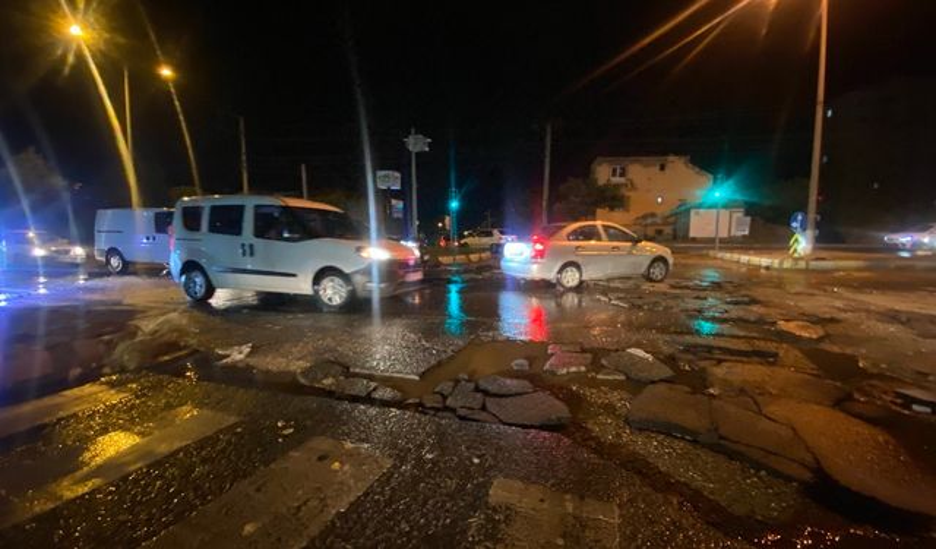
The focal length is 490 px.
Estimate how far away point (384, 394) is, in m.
4.68
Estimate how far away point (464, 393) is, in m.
4.54
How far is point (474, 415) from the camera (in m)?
4.22
